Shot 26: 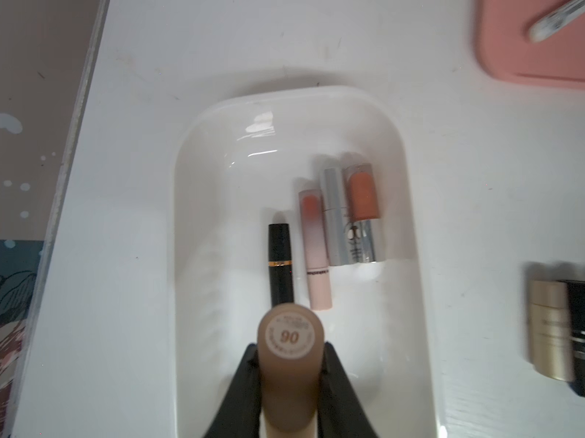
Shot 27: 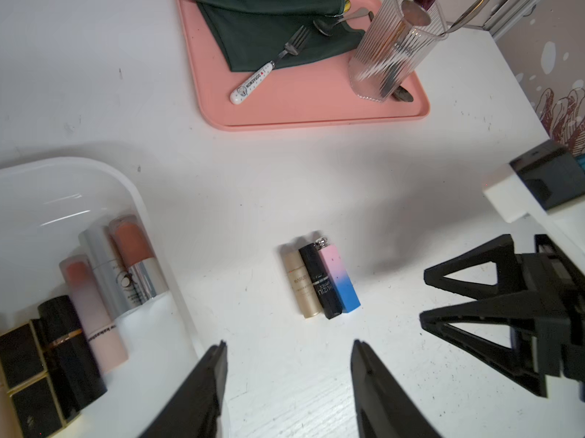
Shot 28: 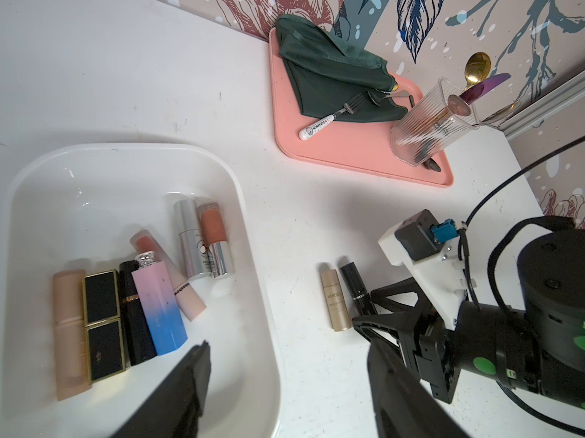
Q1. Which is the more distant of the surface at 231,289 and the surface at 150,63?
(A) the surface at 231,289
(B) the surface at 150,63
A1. (B)

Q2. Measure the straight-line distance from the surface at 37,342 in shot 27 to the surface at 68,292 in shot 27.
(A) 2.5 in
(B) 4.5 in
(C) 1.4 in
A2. (C)

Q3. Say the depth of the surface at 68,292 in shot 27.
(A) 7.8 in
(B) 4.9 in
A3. (A)

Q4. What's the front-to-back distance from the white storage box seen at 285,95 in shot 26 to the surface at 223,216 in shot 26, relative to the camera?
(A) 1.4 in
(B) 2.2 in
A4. (B)

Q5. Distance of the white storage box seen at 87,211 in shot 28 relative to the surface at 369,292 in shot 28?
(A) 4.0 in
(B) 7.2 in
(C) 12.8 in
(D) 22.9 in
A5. (C)

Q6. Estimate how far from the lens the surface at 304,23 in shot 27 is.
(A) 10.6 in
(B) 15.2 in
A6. (B)

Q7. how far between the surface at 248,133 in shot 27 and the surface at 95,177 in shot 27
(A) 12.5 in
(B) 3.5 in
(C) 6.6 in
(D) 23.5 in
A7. (C)

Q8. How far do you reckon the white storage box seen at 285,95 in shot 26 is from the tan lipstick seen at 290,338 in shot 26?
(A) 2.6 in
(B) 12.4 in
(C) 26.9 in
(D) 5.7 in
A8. (D)

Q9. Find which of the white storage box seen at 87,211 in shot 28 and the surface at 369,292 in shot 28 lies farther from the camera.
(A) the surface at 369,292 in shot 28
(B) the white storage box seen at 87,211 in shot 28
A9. (A)

